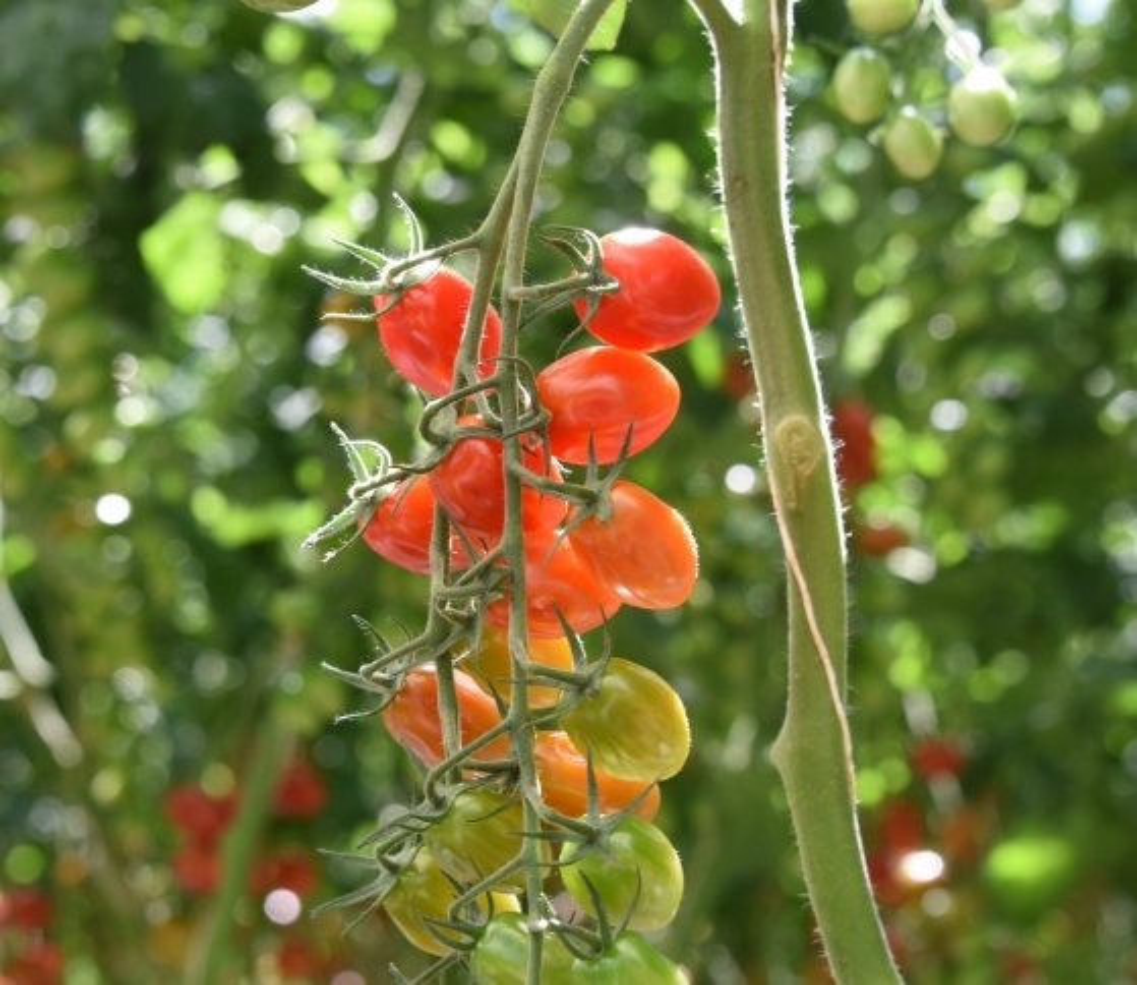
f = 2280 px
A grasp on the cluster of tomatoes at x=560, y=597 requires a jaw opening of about 0.07m.
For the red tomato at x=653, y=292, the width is 0.03m.
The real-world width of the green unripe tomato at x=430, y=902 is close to 0.03m.
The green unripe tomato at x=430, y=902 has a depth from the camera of 0.52m.
